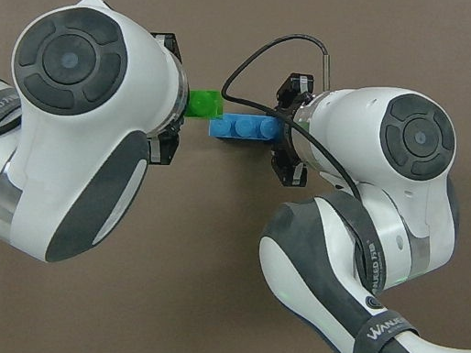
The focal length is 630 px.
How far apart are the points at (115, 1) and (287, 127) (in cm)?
34.7
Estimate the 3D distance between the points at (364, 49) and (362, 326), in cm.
48.2
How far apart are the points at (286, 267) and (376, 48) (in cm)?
43.0
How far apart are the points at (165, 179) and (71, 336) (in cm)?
23.4
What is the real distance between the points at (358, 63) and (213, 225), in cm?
29.3
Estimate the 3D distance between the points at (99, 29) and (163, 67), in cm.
7.7
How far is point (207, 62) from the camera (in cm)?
86.3
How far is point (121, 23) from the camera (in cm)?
40.4
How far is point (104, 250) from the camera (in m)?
0.837
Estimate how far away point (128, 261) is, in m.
0.835
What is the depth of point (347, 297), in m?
0.470
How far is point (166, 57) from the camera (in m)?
0.497
